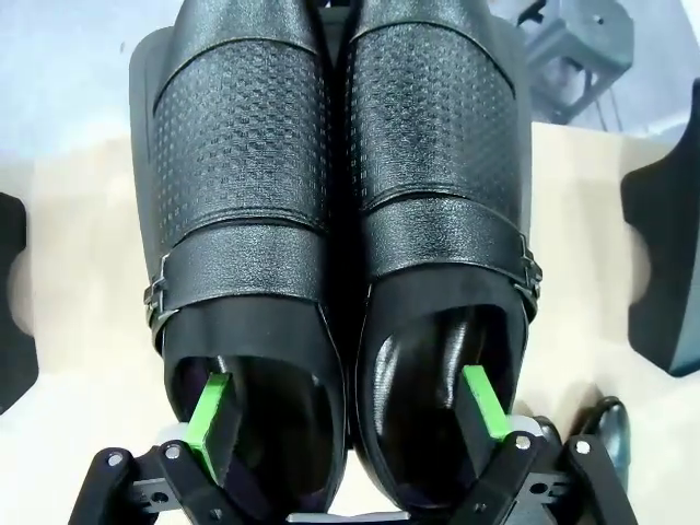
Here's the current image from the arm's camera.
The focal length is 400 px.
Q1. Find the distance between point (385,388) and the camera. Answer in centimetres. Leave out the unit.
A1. 12.0

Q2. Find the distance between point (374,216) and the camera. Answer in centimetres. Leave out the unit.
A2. 12.8

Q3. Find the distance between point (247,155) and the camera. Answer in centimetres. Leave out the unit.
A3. 12.4

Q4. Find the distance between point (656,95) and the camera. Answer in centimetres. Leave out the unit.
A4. 120.9

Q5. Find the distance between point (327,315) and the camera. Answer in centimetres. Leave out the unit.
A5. 11.7

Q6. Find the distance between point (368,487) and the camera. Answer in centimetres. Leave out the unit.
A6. 29.3

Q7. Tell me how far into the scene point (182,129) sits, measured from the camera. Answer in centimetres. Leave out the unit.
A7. 12.9

